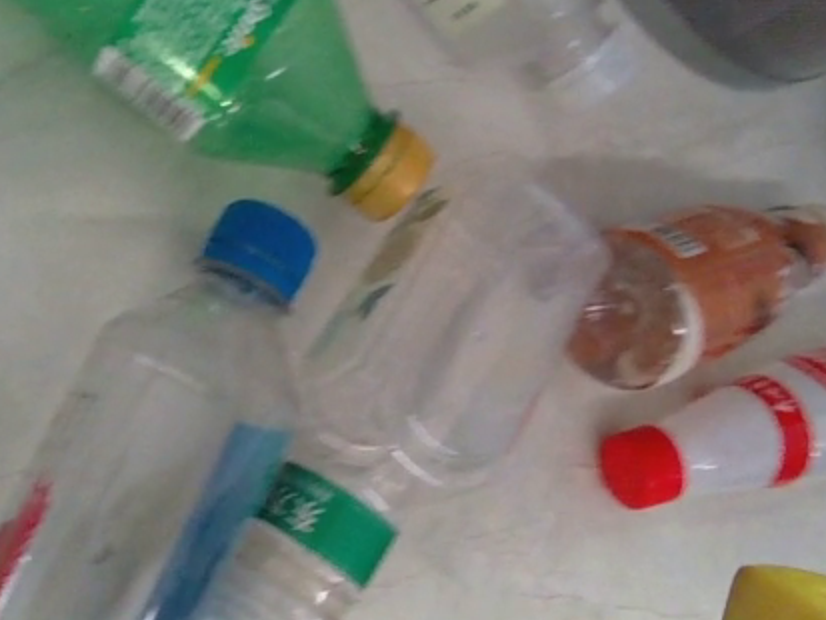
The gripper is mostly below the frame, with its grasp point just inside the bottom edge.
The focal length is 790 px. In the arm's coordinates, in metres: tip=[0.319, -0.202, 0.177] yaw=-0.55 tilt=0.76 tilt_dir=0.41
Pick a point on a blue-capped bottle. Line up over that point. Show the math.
Blue-capped bottle: pixel (153, 511)
Going straight down, the gripper lands at: (140, 524)
Error right in the picture: about 0.003 m
Error up in the picture: about 0.003 m
Picture right, in the arm's axes = (cos(yaw), sin(yaw)) = (cos(-0.55), sin(-0.55)) = (0.853, -0.523)
Picture up, in the arm's axes = (-sin(yaw), cos(yaw)) = (0.523, 0.853)
Move = error right * picture right + error up * picture up = 0.003 * (0.853, -0.523) + 0.003 * (0.523, 0.853) = (0.004, 0.001) m
Goal = tip + move = (0.319, -0.202) + (0.004, 0.001) = (0.323, -0.201) m
Length of the move = sqrt(0.004^2 + 0.001^2) = 0.004 m
Lined up before moving (within 0.02 m)? 0.004 < 0.02, so yes
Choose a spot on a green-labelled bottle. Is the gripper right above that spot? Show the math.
Green-labelled bottle: pixel (413, 373)
Going straight down, the gripper lands at: (140, 524)
Error right in the picture: about 0.074 m
Error up in the picture: about 0.037 m
Picture right, in the arm's axes = (cos(yaw), sin(yaw)) = (cos(-0.55), sin(-0.55)) = (0.853, -0.523)
Picture up, in the arm's axes = (-sin(yaw), cos(yaw)) = (0.523, 0.853)
Move = error right * picture right + error up * picture up = 0.074 * (0.853, -0.523) + 0.037 * (0.523, 0.853) = (0.082, -0.007) m
Goal = tip + move = (0.319, -0.202) + (0.082, -0.007) = (0.401, -0.209) m
Length of the move = sqrt(0.082^2 + (-0.007)^2) = 0.082 m
Lined up (within 0.02 m)? 0.082 >= 0.02, so no
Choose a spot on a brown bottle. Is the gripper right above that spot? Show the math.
Brown bottle: pixel (683, 285)
Going straight down, the gripper lands at: (140, 524)
Error right in the picture: about 0.166 m
Error up in the picture: about 0.066 m
Picture right, in the arm's axes = (cos(yaw), sin(yaw)) = (cos(-0.55), sin(-0.55)) = (0.853, -0.523)
Picture up, in the arm's axes = (-sin(yaw), cos(yaw)) = (0.523, 0.853)
Move = error right * picture right + error up * picture up = 0.166 * (0.853, -0.523) + 0.066 * (0.523, 0.853) = (0.176, -0.031) m
Goal = tip + move = (0.319, -0.202) + (0.176, -0.031) = (0.495, -0.233) m
Length of the move = sqrt(0.176^2 + (-0.031)^2) = 0.179 m
Lined up (within 0.02 m)? 0.179 >= 0.02, so no
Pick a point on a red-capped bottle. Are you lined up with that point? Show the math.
Red-capped bottle: pixel (773, 433)
Going straight down, the gripper lands at: (140, 524)
Error right in the picture: about 0.243 m
Error up in the picture: about 0.019 m
Picture right, in the arm's axes = (cos(yaw), sin(yaw)) = (cos(-0.55), sin(-0.55)) = (0.853, -0.523)
Picture up, in the arm's axes = (-sin(yaw), cos(yaw)) = (0.523, 0.853)
Move = error right * picture right + error up * picture up = 0.243 * (0.853, -0.523) + 0.019 * (0.523, 0.853) = (0.217, -0.111) m
Goal = tip + move = (0.319, -0.202) + (0.217, -0.111) = (0.536, -0.313) m
Length of the move = sqrt(0.217^2 + (-0.111)^2) = 0.244 m
Lined up (within 0.02 m)? 0.244 >= 0.02, so no
